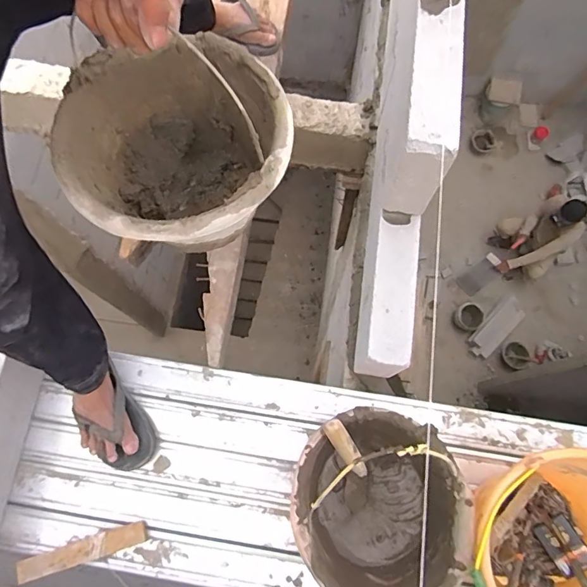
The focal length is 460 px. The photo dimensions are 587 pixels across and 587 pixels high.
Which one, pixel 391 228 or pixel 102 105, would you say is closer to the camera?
pixel 102 105

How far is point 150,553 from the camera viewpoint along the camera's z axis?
87.4 centimetres

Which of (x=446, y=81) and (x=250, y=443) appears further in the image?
(x=250, y=443)

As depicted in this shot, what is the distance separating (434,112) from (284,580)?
84.7cm

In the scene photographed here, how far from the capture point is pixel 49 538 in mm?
880

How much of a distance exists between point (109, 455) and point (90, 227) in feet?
6.96

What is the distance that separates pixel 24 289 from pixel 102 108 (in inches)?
9.99

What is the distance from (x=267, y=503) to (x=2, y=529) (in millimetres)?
506

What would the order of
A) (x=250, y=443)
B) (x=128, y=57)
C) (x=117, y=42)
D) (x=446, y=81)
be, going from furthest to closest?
(x=250, y=443)
(x=446, y=81)
(x=128, y=57)
(x=117, y=42)

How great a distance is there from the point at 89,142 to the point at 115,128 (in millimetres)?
47

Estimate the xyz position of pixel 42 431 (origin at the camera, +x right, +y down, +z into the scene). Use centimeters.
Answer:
(-51.6, 28.3, 94.7)

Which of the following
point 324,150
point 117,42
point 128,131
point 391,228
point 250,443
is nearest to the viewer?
point 117,42

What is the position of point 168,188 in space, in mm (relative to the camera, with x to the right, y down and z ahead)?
(-174, -146, 641)

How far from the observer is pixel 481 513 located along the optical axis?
2.318ft

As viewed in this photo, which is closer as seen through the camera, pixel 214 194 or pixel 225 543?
pixel 214 194

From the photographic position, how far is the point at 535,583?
829 millimetres

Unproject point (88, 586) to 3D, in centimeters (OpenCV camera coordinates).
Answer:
(-53.4, 76.5, 120.2)

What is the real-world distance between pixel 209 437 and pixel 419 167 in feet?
2.13

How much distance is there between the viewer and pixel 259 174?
48.1 centimetres

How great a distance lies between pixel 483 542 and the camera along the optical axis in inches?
27.20

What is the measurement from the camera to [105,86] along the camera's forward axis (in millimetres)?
553

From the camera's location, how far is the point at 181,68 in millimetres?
581

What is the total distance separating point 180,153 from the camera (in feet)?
2.12
